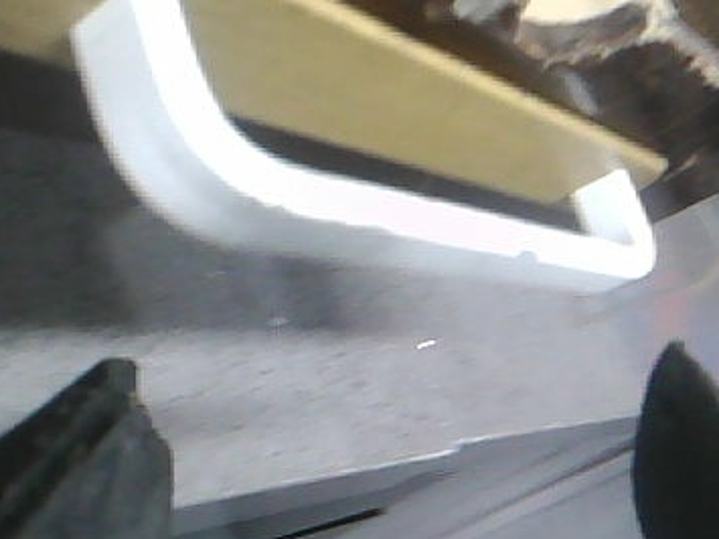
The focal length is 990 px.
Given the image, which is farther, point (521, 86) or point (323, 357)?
point (323, 357)

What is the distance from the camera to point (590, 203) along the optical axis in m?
0.24

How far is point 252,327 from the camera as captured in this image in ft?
1.15

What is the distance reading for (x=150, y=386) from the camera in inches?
11.84

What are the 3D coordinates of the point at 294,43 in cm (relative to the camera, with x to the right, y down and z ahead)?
(-0.9, -3.2, 14.1)

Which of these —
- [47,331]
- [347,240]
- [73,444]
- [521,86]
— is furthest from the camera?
[47,331]

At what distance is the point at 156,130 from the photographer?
0.386 feet

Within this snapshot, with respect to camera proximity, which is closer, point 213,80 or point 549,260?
point 213,80

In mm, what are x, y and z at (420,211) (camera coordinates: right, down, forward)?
(9, -9, 151)

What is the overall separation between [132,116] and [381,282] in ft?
1.03

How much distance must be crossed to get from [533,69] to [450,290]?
11.65 inches

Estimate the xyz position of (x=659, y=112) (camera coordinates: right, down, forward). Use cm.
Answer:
(6.9, -3.6, 22.5)

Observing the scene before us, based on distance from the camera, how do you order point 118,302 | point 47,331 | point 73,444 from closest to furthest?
1. point 73,444
2. point 47,331
3. point 118,302

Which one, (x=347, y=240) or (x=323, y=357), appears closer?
(x=347, y=240)

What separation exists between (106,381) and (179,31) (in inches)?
1.76

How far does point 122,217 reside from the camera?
32.6cm

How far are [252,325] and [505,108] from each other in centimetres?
18.4

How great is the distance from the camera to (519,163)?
0.21 metres

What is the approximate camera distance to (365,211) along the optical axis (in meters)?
0.14

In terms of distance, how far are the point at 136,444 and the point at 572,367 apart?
17.96 inches

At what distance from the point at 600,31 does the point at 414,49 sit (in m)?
0.05

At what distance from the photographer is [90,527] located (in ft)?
0.30

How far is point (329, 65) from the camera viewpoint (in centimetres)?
15.0
